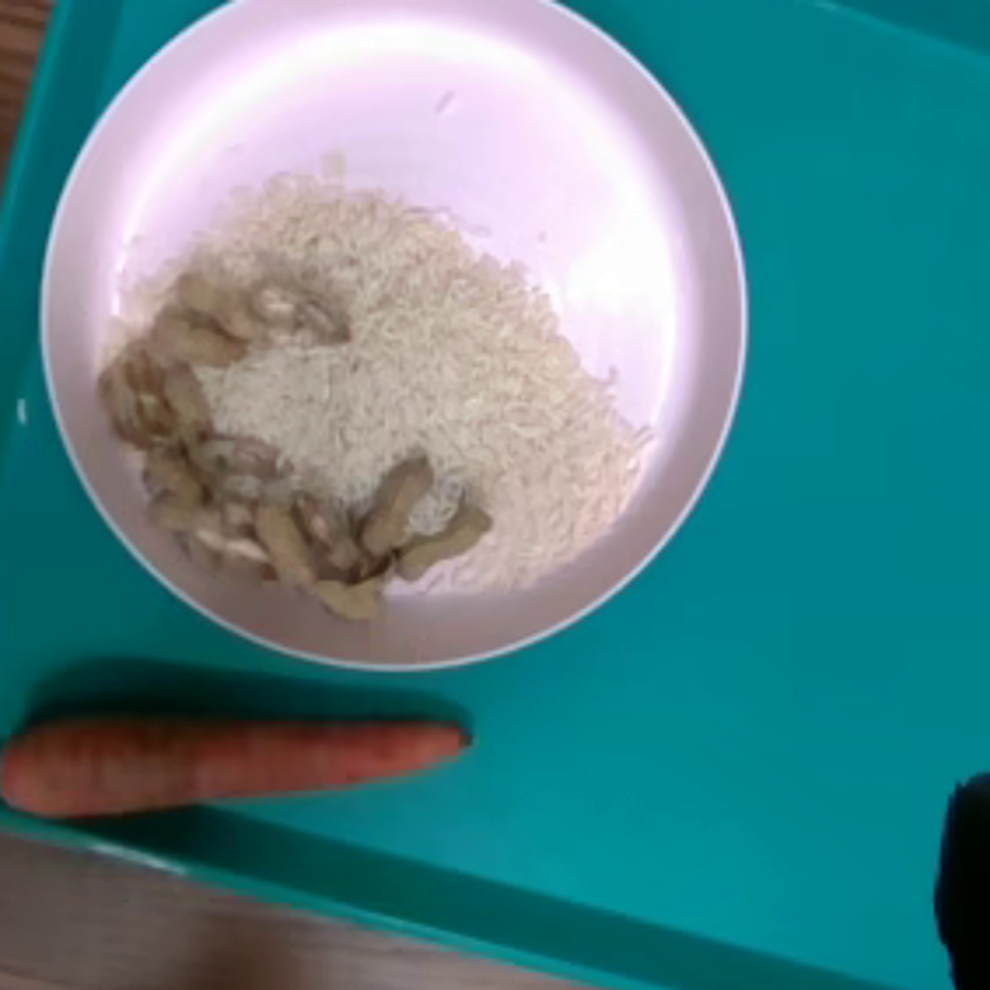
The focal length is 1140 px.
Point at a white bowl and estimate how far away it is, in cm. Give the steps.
Location: (393, 64)
Edge pixels: (43, 316), (743, 316)
Apparent size = 743 - 43 = 700 px
Actual size ≈ 18.6 cm
Depth = focal length × actual size / apparent size = 1140 × 18.6 / 700 = 30.3 cm
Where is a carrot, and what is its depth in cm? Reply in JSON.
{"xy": [120, 764], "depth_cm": 30.0}
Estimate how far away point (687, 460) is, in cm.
31.2
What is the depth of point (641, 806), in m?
0.335
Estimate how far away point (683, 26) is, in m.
0.315
